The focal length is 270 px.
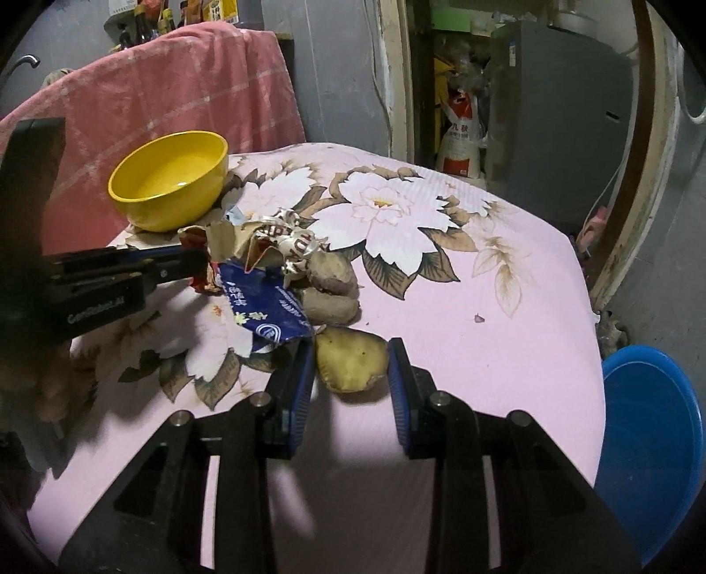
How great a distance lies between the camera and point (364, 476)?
0.095m

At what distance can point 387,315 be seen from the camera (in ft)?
0.503

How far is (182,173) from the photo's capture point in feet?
0.885

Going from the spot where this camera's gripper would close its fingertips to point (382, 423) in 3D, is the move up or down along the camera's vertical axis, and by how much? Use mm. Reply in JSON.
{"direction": "down", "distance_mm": 29}

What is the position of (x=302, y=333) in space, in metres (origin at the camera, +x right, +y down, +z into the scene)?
(-0.020, 0.023, 0.115)

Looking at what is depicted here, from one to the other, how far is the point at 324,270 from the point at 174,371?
11.1 centimetres

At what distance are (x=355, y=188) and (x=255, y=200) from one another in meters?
0.100

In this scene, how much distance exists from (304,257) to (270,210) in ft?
0.280

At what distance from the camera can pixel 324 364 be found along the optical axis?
11.1 centimetres

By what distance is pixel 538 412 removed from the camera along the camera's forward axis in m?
0.100

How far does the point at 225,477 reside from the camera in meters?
0.044

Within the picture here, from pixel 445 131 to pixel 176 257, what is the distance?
1.489m

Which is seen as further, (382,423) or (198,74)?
(198,74)

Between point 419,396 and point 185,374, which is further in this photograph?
point 185,374

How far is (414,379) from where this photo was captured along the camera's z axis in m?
0.088

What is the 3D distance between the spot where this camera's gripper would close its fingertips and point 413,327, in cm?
3.9

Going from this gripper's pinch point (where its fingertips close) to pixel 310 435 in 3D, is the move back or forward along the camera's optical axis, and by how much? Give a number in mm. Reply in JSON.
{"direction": "back", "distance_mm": 18}

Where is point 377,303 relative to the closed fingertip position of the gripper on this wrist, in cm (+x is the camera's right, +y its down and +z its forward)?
(1.6, -2.3, 3.1)

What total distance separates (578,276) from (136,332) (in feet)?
1.159

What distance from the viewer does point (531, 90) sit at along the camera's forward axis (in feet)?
1.804

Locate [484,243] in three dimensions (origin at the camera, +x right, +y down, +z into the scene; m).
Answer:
(0.095, -0.026, 0.172)

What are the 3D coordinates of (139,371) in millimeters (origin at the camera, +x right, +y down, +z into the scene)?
(-131, 57, 126)

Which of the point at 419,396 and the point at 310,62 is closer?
the point at 419,396

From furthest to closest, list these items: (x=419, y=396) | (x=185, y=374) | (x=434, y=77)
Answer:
(x=434, y=77), (x=185, y=374), (x=419, y=396)

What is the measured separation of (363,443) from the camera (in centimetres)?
10.6

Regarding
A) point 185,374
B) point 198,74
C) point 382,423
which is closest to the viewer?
point 382,423

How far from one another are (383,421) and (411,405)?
1.85 inches
